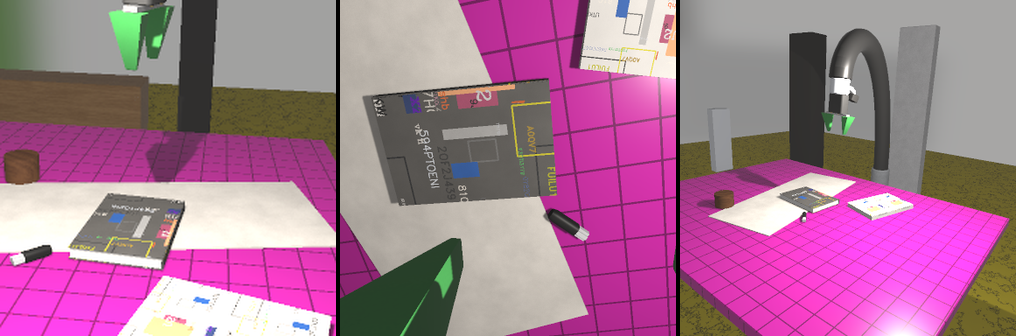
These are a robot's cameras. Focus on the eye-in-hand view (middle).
Looking through the camera, the point at (351, 193) is about 41 centimetres away.
The straight-line distance between the book at (469, 142) and the plug at (567, 224) is 15 centimetres.
The point at (470, 85) lies at roughly 35 centimetres from the camera.
The range offset of the point at (517, 215) beyond the point at (526, 74) is 6 centimetres.
Of the point at (440, 179) and the point at (611, 68), the shallower in depth is the point at (611, 68).
The distance from the camera to the plug at (567, 224) is 39 centimetres.
The distance from the camera to the book at (469, 142) comes out to 36 centimetres.
The point at (489, 36) appears at a camera distance of 33 centimetres.
